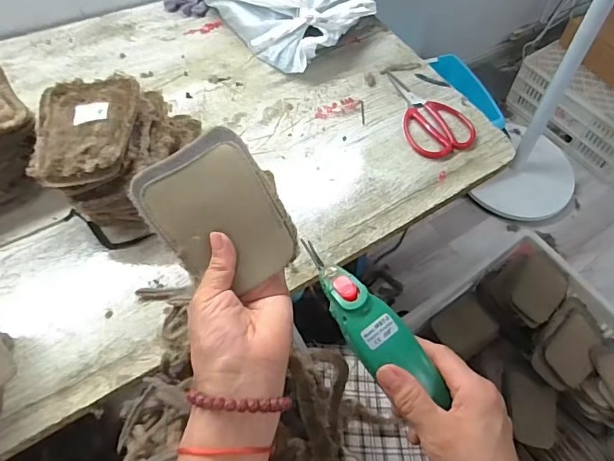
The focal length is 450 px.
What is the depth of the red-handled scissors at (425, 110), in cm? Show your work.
Opposite edges: (384, 73), (473, 124)
Actual size across the view: about 15.1 cm
Size in pixels = sqrt((473 - 384)^2 + (124 - 73)^2) = 103 px
Depth = focal length * actual size / size in pixels = 450 * 15.1 / 103 = 66.0 cm
